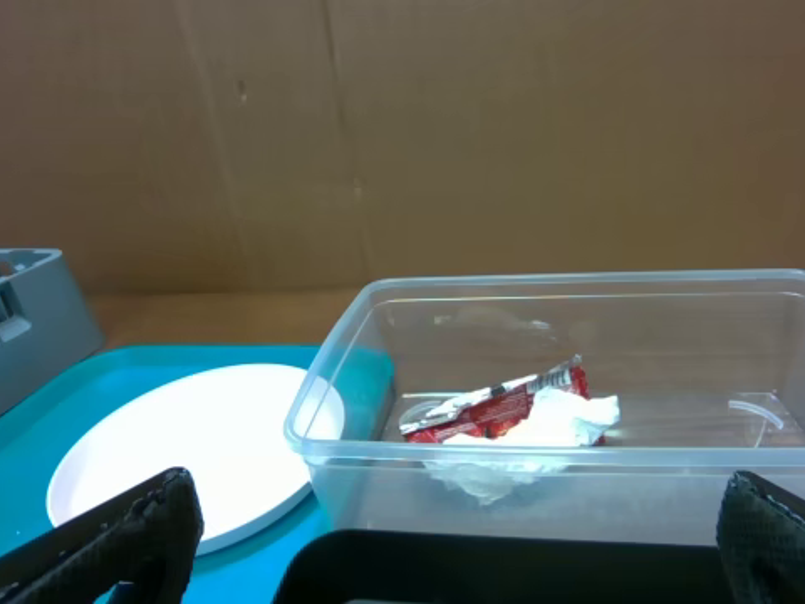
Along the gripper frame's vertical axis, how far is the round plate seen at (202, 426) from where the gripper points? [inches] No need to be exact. The up/down offset of the round plate seen at (202, 426) from the tool axis, in the tool frame, is 7 in down.
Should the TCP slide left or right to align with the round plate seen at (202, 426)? That's left.
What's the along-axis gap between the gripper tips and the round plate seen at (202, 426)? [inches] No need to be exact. The round plate seen at (202, 426) is 10 in ahead.
